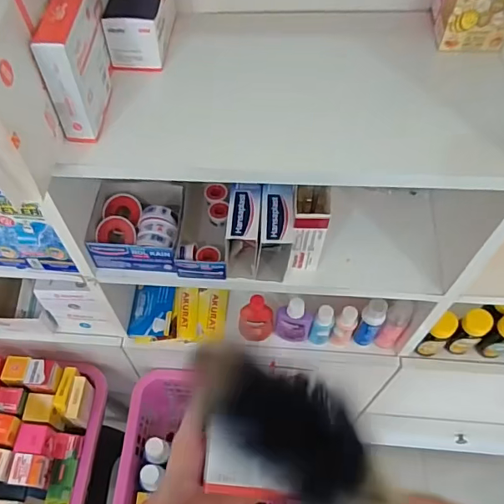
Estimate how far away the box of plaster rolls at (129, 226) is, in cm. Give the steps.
Edges: (88, 228), (180, 227)
Physical size ≈ 13.0 cm
Apparent size = √((180 - 88)² + (228 - 227)²) = 92 px
Focal length ≈ 470 px
Distance = focal length · physical size / apparent size = 470 · 13.0 / 92 = 66.4 cm
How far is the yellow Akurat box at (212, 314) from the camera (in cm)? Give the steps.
Edges: (215, 289), (211, 339)
Physical size ≈ 9.3 cm
Apparent size = √((215 - 211)² + (339 - 289)²) = 50 px
Distance = focal length · physical size / apparent size = 470 · 9.3 / 50 = 87.4 cm
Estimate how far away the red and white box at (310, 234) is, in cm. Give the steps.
Edges: (314, 186), (307, 271)
Physical size ≈ 11.1 cm
Apparent size = √((314 - 307)² + (271 - 186)²) = 85 px
Distance = focal length · physical size / apparent size = 470 · 11.1 / 85 = 61.4 cm
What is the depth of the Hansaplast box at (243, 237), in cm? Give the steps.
Edges: (245, 184), (239, 277)
Physical size ≈ 12.4 cm
Apparent size = √((245 - 239)² + (277 - 184)²) = 93 px
Distance = focal length · physical size / apparent size = 470 · 12.4 / 93 = 62.7 cm
